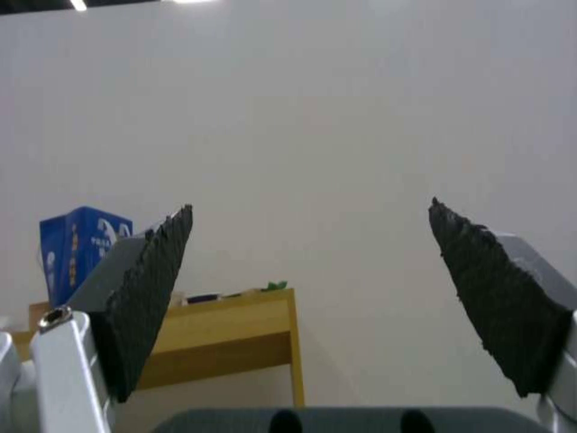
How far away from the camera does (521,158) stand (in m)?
1.57

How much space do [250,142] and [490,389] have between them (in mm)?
1478

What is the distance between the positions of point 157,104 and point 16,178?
2.574 ft

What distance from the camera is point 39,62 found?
1.60 m

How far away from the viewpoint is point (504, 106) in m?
1.61

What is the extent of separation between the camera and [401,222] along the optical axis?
4.921 ft

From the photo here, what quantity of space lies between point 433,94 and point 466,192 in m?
0.44

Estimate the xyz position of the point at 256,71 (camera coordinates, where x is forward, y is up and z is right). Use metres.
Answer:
(1.597, 0.600, -0.183)

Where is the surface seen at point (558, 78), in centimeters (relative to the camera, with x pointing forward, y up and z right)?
(164.8, 58.8, 150.7)

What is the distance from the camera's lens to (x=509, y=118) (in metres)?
1.60

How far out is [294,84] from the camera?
5.226 feet

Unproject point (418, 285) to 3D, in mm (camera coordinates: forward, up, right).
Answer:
(1449, -252, 636)

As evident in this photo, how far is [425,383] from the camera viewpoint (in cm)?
137.6

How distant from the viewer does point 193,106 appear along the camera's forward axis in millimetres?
1566

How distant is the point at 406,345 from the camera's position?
140.2 cm

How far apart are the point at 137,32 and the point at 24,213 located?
0.93m

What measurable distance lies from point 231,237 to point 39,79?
1.25 m

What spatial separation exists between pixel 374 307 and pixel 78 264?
1244 mm
